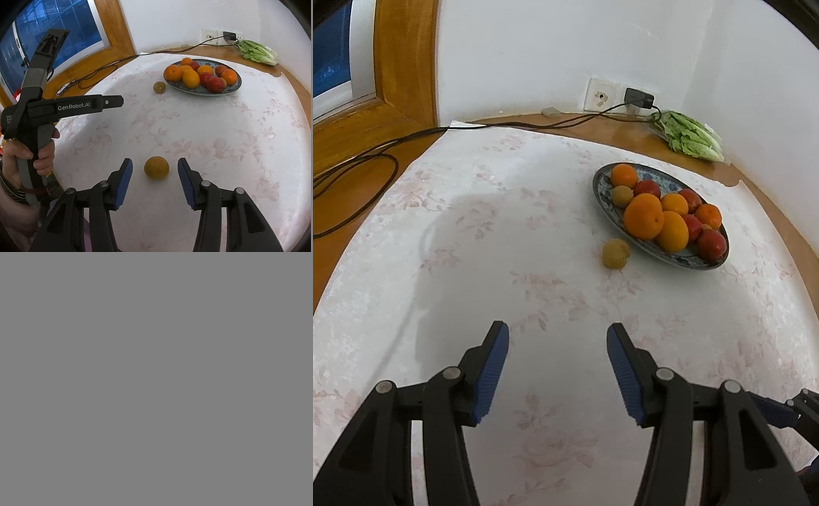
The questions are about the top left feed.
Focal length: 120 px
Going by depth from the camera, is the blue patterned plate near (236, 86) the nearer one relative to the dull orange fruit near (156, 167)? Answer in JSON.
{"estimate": false}
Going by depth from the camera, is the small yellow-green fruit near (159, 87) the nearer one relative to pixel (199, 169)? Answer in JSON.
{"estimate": false}
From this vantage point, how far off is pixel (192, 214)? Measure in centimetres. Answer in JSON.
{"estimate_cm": 10.0}
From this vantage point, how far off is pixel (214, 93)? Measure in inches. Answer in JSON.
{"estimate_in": 7.1}
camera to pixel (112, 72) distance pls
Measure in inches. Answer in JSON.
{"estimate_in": 16.0}
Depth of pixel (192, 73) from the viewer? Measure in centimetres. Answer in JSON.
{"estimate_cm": 19.6}
